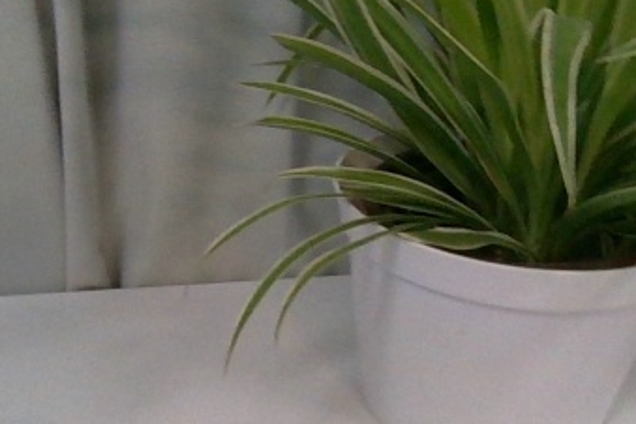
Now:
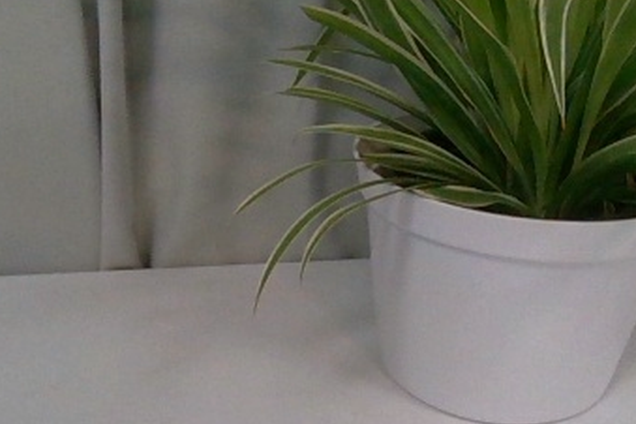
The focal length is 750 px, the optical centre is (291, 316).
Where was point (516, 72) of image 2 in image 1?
[510, 105]
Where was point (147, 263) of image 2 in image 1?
[116, 282]
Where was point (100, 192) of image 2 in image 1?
[63, 211]
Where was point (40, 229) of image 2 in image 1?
[0, 250]
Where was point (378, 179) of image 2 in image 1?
[361, 217]
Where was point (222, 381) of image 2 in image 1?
[195, 421]
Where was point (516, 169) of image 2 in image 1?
[508, 200]
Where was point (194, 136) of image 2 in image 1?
[163, 151]
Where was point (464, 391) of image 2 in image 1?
out of view
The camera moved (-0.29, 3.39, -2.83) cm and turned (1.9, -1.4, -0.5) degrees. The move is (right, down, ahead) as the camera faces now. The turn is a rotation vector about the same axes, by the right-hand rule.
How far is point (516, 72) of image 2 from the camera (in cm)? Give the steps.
Same point in image 1: (510, 105)
Lens distortion: small
With the camera's turn undone = (510, 105) rotated by (-1.9, 1.4, 0.5) degrees = (530, 132)
Shift in y = 132 - 72 = 60 px
Pixels from centre = 132 - 316 = -184 px
Depth = (focal length × move down - pixels from centre × move ahead) / shift = (750 × 3.39 - (-184) × (-2.83)) / 60 = (2542.5 - 520.72) / 60 = 2021.78 / 60 = 33.7 cm
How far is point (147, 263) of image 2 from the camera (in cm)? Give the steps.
Same point in image 1: (116, 282)
Lens distortion: small
With the camera's turn undone = (116, 282) rotated by (-1.9, 1.4, 0.5) degrees = (136, 306)
Shift in y = 306 - 263 = 43 px
Pixels from centre = 306 - 316 = -10 px
Depth = (focal length × move down - pixels from centre × move ahead) / shift = (750 × 3.39 - (-10) × (-2.83)) / 43 = (2542.5 - 28.3) / 43 = 2514.2 / 43 = 58.5 cm
